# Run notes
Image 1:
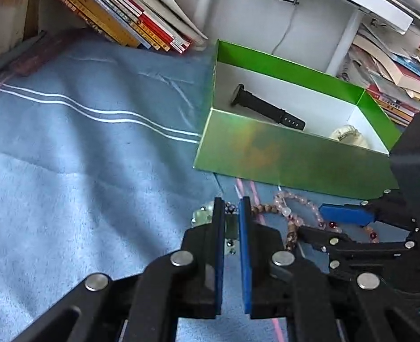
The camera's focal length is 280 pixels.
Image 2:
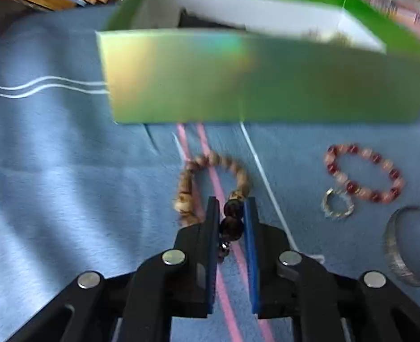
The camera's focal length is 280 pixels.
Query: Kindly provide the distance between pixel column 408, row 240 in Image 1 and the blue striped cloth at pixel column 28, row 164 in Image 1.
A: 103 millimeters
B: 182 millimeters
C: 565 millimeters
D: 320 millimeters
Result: D
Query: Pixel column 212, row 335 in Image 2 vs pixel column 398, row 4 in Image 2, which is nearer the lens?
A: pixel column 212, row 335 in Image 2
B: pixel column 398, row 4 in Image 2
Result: A
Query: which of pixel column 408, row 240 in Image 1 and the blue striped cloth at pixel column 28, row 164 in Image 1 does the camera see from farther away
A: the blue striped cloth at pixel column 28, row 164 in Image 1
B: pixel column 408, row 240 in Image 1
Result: A
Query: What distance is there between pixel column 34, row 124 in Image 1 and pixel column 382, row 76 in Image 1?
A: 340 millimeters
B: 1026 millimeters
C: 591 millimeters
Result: C
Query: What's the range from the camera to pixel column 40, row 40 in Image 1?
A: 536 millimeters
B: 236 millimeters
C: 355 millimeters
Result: C
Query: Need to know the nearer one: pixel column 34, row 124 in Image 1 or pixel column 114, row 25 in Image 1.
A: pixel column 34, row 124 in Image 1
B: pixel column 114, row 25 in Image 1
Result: A
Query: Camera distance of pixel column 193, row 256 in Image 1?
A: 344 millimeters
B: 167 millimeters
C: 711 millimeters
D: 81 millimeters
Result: D
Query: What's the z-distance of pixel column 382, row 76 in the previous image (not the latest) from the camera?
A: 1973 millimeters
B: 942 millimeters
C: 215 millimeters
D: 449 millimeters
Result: D
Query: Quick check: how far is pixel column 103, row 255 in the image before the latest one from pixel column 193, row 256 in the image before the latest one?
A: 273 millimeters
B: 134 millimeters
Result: B
